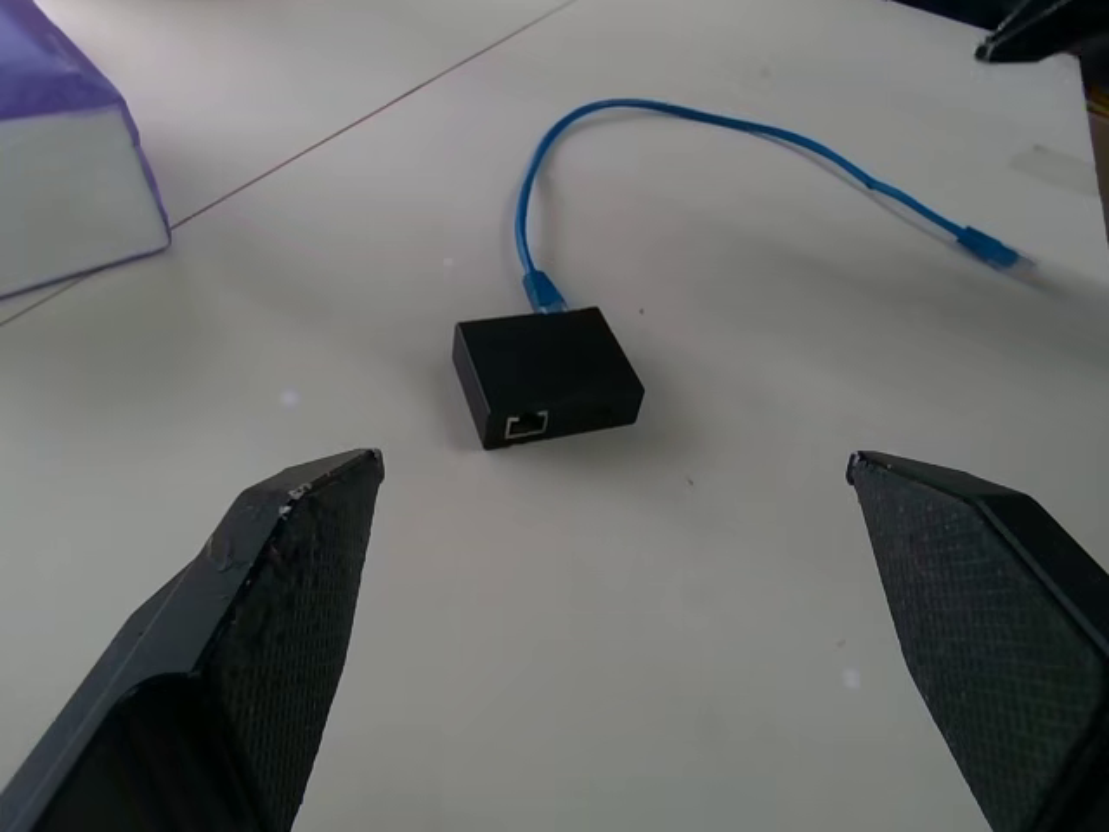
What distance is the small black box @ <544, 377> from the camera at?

215 millimeters

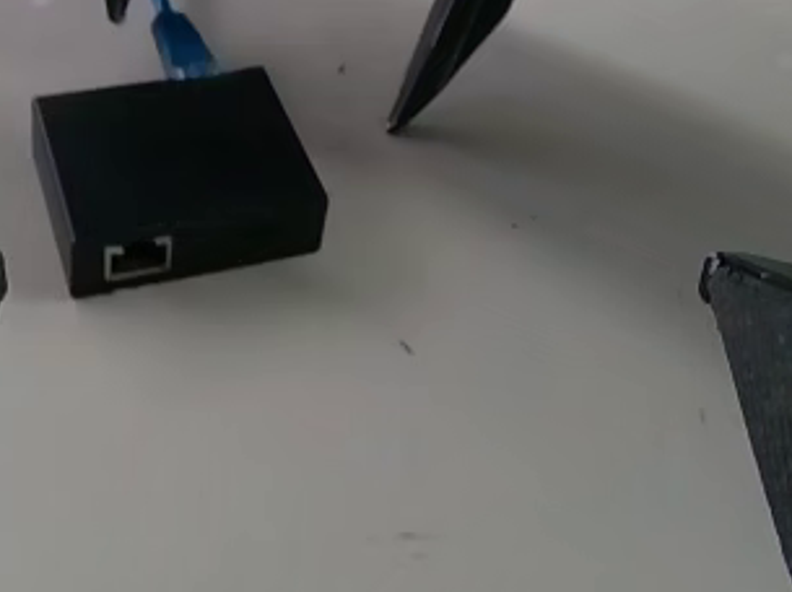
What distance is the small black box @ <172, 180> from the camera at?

207 millimeters

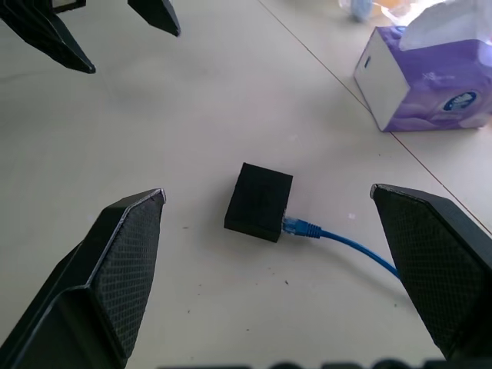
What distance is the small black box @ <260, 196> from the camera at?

237 millimeters

